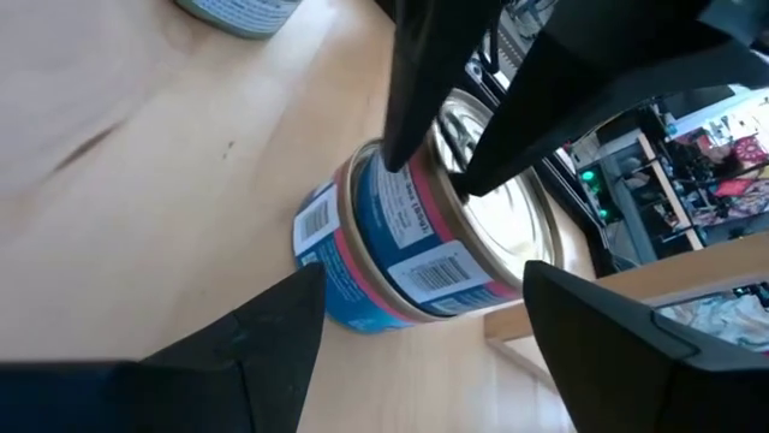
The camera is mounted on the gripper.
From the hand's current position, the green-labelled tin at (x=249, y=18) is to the left.
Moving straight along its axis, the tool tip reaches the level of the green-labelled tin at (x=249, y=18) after 12.1 cm.
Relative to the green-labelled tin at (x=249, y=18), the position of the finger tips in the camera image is lower.
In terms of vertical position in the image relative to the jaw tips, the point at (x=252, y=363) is further down.
